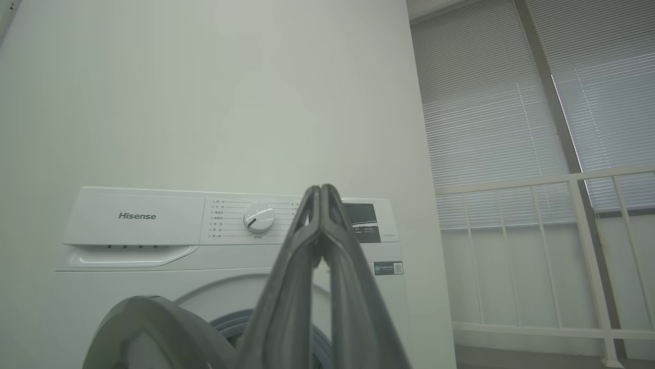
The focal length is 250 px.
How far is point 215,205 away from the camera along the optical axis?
453 millimetres

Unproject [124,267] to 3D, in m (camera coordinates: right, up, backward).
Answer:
(-0.310, -0.135, -0.377)

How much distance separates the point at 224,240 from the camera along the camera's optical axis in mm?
441

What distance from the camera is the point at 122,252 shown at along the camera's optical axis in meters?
0.381

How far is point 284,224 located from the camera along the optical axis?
0.484 metres

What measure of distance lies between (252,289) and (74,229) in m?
0.287

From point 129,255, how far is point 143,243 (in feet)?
0.081

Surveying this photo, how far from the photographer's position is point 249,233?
460mm

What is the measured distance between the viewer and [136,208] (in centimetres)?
40.5

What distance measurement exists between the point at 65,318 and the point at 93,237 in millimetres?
117

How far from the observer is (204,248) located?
42.6 cm

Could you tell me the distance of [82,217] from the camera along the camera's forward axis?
0.371m

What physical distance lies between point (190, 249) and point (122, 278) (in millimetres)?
101

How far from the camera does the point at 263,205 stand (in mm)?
470

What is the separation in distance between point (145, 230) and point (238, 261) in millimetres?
156

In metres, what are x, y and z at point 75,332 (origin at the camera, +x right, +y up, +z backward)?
(-0.358, -0.219, -0.336)

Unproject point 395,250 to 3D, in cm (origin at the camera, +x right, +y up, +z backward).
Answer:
(15.0, -15.6, -54.7)

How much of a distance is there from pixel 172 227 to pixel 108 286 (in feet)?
0.388
